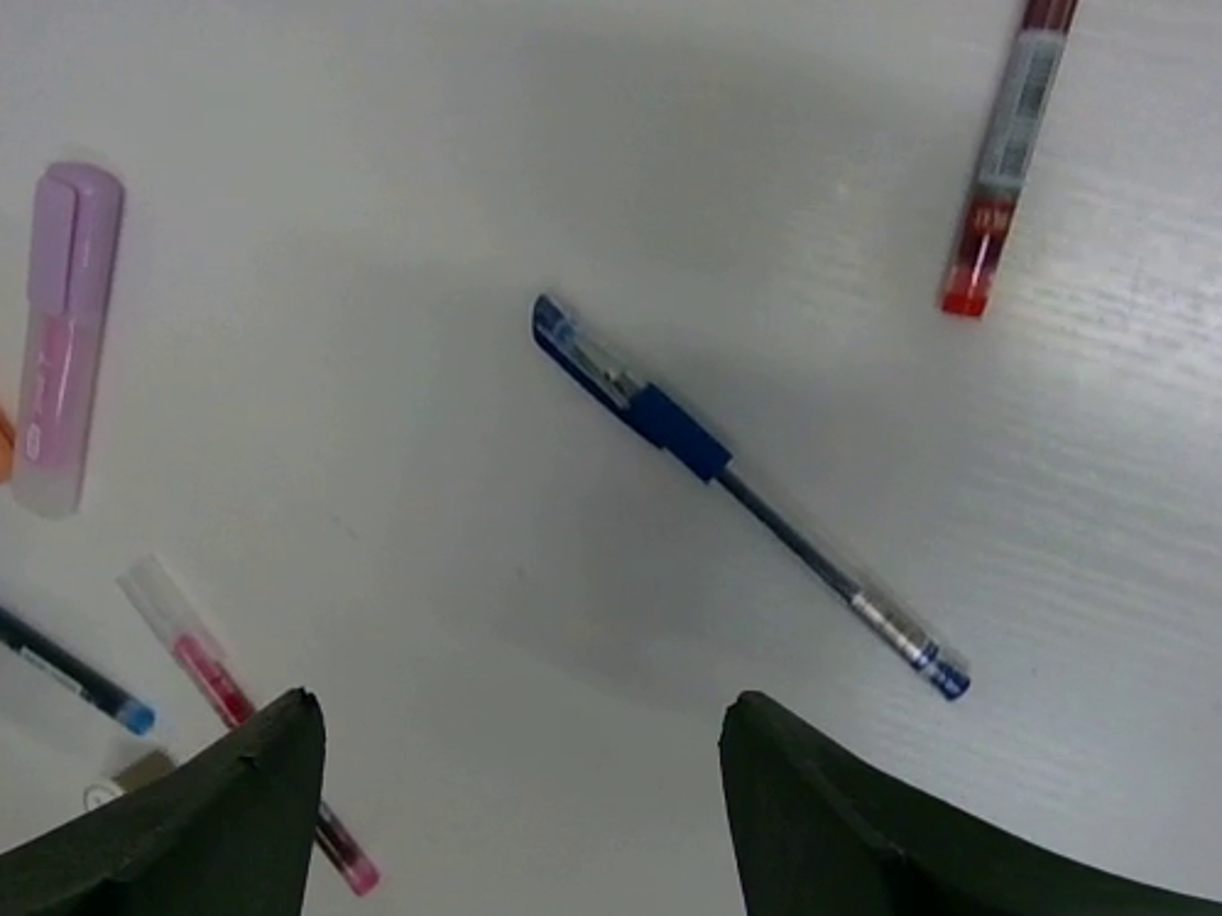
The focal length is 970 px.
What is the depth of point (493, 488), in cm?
28.0
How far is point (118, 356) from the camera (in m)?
0.315
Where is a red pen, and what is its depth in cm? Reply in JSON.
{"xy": [1007, 175], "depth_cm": 20.5}
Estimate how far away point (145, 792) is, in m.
0.102
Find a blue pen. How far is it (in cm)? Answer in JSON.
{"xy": [633, 400], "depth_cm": 25.1}
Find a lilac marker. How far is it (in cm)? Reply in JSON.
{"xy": [77, 204], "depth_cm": 28.8}
